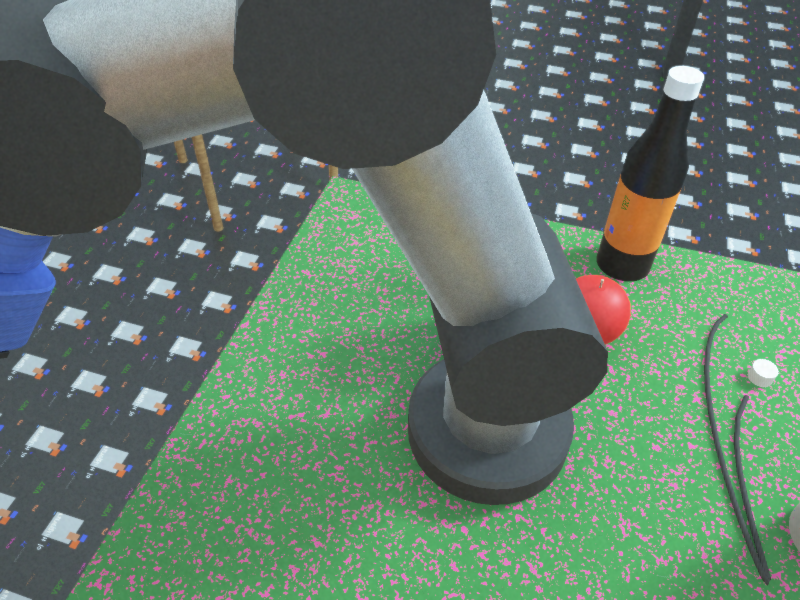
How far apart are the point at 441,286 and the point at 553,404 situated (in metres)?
0.137

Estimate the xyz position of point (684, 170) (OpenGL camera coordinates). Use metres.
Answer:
(0.273, 0.124, -0.674)

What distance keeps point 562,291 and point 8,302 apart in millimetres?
352

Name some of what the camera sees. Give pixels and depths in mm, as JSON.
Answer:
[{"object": "bottle", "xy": [650, 182], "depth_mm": 675}]

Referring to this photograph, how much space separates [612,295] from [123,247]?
1707 mm

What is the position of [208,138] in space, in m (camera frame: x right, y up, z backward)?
(-0.659, 0.556, -2.418)

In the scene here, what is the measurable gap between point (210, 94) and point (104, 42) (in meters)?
0.057

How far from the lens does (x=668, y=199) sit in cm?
69.0

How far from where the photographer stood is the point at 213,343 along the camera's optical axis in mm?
1799

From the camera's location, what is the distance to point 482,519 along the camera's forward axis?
581mm

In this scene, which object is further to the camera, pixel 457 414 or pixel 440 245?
pixel 457 414

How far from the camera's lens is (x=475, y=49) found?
29.6 centimetres

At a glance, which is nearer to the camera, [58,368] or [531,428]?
[531,428]

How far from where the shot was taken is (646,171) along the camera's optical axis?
0.672 m

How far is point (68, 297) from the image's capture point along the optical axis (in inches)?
74.94

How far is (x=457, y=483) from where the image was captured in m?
0.575

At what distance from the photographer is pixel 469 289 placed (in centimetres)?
43.3

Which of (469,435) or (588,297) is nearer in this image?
(469,435)
